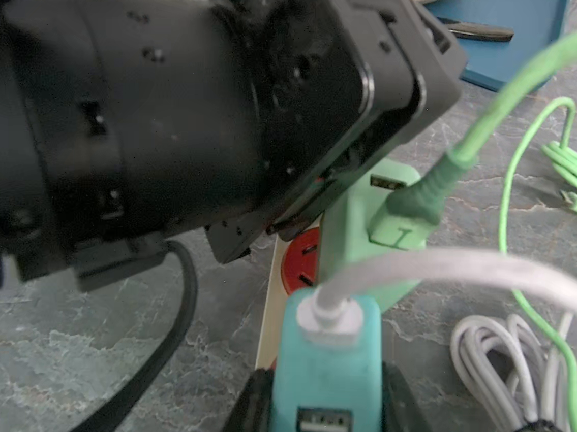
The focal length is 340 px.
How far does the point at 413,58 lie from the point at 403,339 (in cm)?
12.7

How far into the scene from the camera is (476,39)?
26.2 cm

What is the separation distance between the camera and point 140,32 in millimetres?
67

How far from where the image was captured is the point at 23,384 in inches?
6.33

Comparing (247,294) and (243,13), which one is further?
(247,294)

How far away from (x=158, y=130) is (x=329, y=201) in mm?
55

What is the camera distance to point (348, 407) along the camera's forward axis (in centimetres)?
7.5

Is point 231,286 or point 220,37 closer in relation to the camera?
point 220,37

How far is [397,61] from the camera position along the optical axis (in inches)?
2.45

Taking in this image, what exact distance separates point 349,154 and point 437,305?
0.377ft

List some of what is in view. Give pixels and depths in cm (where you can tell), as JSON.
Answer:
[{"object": "teal charger", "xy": [321, 362]}, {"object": "white cable", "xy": [480, 267]}, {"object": "green charger", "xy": [352, 225], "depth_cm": 9.7}, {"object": "green cable", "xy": [533, 72]}, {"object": "cream power strip", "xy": [269, 325]}]

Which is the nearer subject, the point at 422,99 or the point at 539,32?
the point at 422,99

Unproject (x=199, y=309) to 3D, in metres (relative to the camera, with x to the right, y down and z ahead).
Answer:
(-0.041, 0.041, 0.172)

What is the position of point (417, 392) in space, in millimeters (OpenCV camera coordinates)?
(57, 71, 148)

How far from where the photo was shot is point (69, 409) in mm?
155

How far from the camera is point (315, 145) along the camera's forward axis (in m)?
0.072

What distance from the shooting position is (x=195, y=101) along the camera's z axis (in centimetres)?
7.1
